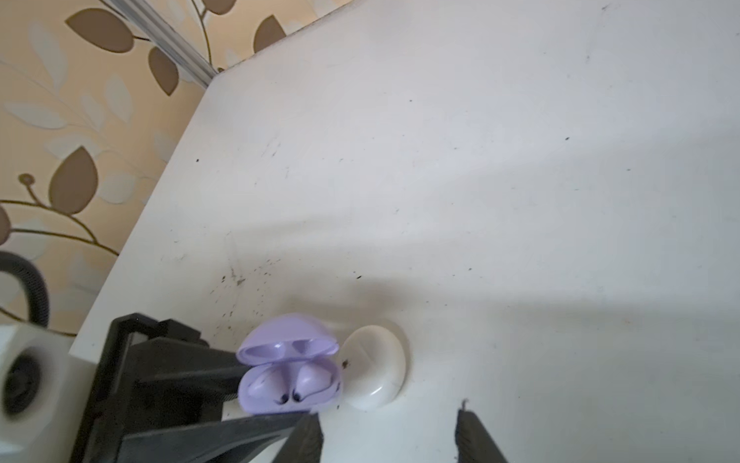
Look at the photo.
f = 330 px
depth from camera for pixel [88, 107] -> Measured from the camera, pixel [88, 107] is 60.9 centimeters away.
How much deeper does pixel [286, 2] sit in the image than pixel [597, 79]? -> The additional distance from the camera to pixel [286, 2], beyond pixel [597, 79], is 35.6 centimeters.
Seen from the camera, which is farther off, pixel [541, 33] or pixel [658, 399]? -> Between pixel [541, 33] and pixel [658, 399], the greater distance from the camera belongs to pixel [541, 33].
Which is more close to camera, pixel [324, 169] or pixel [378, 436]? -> Of pixel [324, 169] and pixel [378, 436], the camera is closer to pixel [378, 436].
